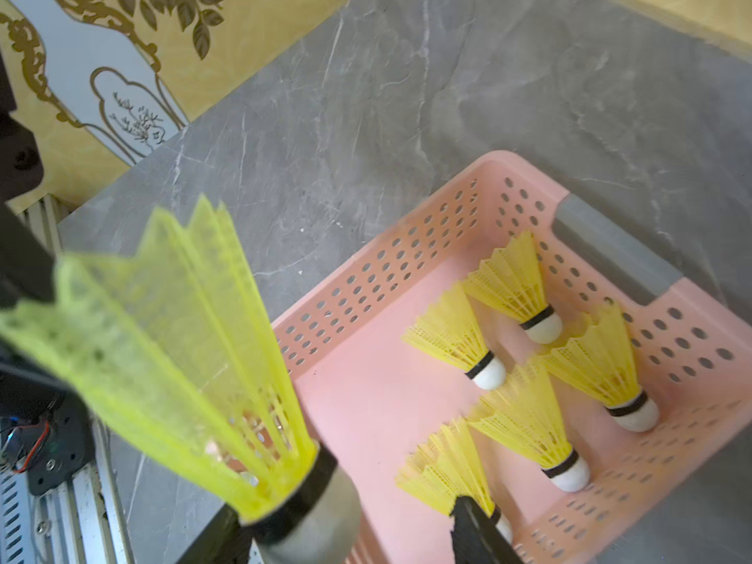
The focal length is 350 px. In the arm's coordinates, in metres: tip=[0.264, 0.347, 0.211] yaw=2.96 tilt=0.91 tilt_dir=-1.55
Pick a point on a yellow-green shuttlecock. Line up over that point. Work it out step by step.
Yellow-green shuttlecock: pixel (594, 361)
Spot straight below the gripper: (348, 516)
Offset right in the image ≈ 0.130 m
Offset up in the image ≈ 0.081 m
Image right, in the arm's axes = (cos(yaw), sin(yaw)) = (cos(2.96), sin(2.96)) = (-0.984, 0.181)
Image up, in the arm's axes = (-sin(yaw), cos(yaw)) = (-0.181, -0.984)
Move = offset right × image right + offset up × image up = 0.130 × (-0.984, 0.181) + 0.081 × (-0.181, -0.984) = (-0.143, -0.056) m
Target = tip + move = (0.264, 0.347) + (-0.143, -0.056) = (0.121, 0.291) m
Length of the move = √((-0.143)² + (-0.056)²) = 0.154 m
Lined up to begin with (within 0.02 m)? 0.154 ≥ 0.02, so no
